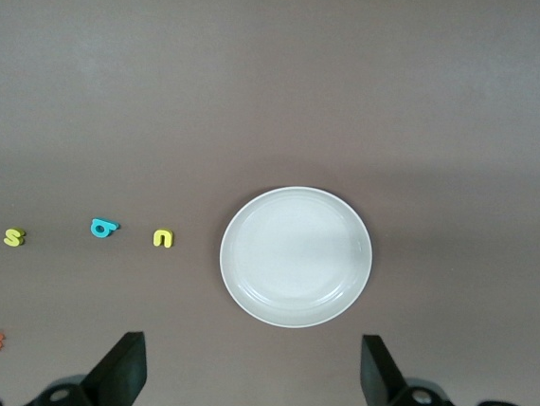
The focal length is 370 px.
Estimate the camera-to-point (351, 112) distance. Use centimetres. 44.9 cm.
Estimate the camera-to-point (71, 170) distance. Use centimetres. 47.7 cm.
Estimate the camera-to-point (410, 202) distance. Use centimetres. 47.6 cm.
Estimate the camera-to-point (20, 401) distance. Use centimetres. 57.1 cm.
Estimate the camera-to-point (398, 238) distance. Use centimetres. 48.9 cm.
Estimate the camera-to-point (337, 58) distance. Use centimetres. 43.4 cm.
